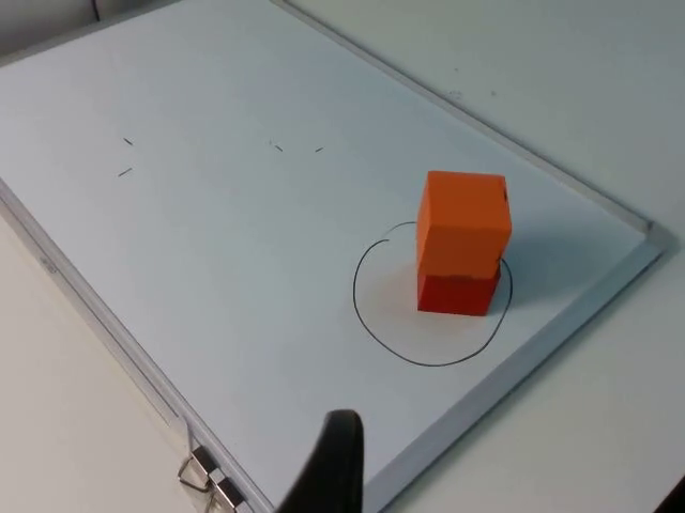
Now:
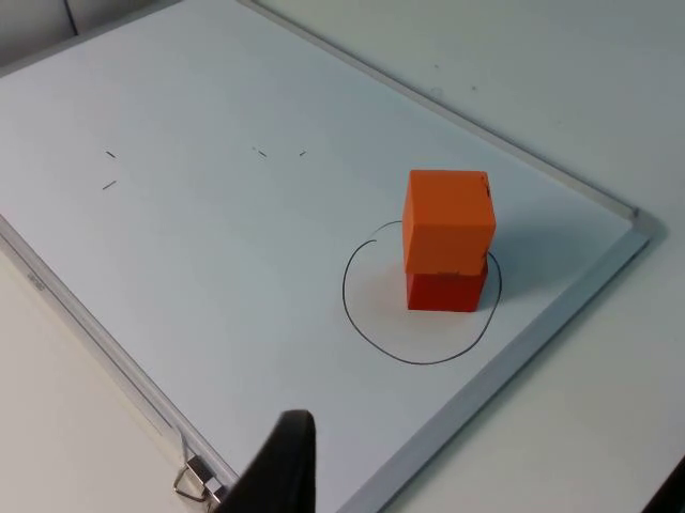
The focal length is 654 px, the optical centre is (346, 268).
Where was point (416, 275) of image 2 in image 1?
[428, 276]
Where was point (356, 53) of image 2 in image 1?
[376, 53]
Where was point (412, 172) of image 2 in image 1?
[430, 173]
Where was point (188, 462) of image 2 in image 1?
[193, 452]
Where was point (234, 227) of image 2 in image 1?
[248, 220]
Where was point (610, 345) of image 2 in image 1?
[619, 356]
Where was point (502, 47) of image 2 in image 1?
[522, 53]
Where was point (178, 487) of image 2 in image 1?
[182, 477]
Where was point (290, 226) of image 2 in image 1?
[303, 221]
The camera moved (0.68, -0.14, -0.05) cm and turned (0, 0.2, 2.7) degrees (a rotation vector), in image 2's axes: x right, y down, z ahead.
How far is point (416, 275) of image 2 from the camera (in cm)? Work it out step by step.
In image 1: (428, 276)
Lens distortion: small
Corrected for the turn = (428, 276) rotated by (0, -0.2, -2.7) degrees = (426, 272)
Shift in x = 426 - 416 = 10 px
Pixels from centre = 426 - 346 = 80 px
Depth = (focal length * move right - pixels from centre * move ahead) / shift = (654 * 0.68 - 80 * (-0.05)) / 10 = (444.72 - (-4)) / 10 = 448.72 / 10 = 44.9 cm
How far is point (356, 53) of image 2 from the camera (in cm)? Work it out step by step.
In image 1: (376, 53)
Lens distortion: small
Corrected for the turn = (376, 53) rotated by (0, -0.2, -2.7) degrees = (364, 52)
Shift in x = 364 - 356 = 8 px, too small to triangulate
Estimated depth ~ 71.8 cm
